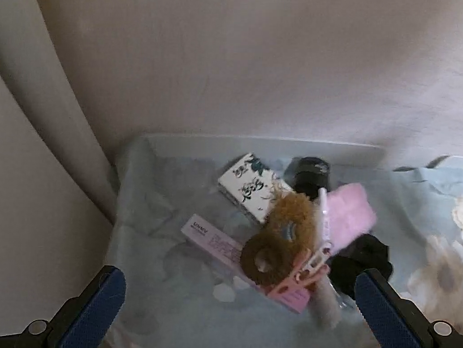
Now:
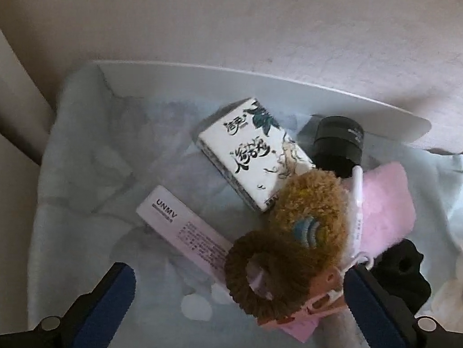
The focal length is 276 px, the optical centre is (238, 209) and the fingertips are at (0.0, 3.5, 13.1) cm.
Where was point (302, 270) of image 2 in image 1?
[288, 254]
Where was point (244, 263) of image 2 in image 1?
[253, 258]
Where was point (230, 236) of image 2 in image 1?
[242, 241]
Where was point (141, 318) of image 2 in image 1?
[185, 303]
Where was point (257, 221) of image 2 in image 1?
[259, 230]
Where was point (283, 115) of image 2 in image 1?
[271, 161]
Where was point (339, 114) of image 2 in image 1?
[311, 155]
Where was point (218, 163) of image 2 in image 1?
[231, 197]
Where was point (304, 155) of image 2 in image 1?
[287, 186]
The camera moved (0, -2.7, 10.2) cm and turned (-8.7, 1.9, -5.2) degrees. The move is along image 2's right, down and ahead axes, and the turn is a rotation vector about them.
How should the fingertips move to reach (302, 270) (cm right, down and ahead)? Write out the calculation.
Match in image 1: (288, 254)
Lens distortion: small
Corrected for the turn = (288, 254) rotated by (8.7, -1.9, 5.2) degrees = (276, 215)
Disparity in y = 215 − 270 = -55 px
Pixels from centre = 215 − 209 = 6 px
Depth = (focal length × move down − pixels from centre × move ahead) / disparity = (276 × (-2.7) − 6 × 10.2) / (-55) = (-745.2 − 61.2) / (-55) = -806.4 / (-55) = 14.7 cm
Right of the camera ≈ 3.5 cm
Down from the camera ≈ 3.4 cm
From the fingertips = (right, down, depth) − fingertips = (3.5, 3.4, 14.7) − (0.0, 3.5, 13.1) = (3.5, -0.1, 1.6) cm
Between the fingers? no
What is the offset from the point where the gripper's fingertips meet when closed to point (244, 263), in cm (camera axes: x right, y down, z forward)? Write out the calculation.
Match in image 1: (253, 258)
Lens distortion: small
Corrected for the turn = (253, 258) rotated by (8.7, -1.9, 5.2) degrees = (241, 216)
Disparity in y = 216 − 263 = -47 px
Pixels from centre = 216 − 209 = 7 px
Depth = (focal length × move down − pixels from centre × move ahead) / disparity = (276 × (-2.7) − 7 × 10.2) / (-47) = (-745.2 − 71.4) / (-47) = -816.6 / (-47) = 17.4 cm
Right of the camera = (x − centre x) × depth / focal length = (244 − 238) × 17.4 / 276 = 0.4 cm
Down from the camera = (y − centre y) × depth / focal length = (263 − 209) × 17.4 / 276 = 3.4 cm
From the fingertips = (right, down, depth) − fingertips = (0.4, 3.4, 17.4) − (0.0, 3.5, 13.1) = (0.4, -0.1, 4.3) cm
Between the fingers? no
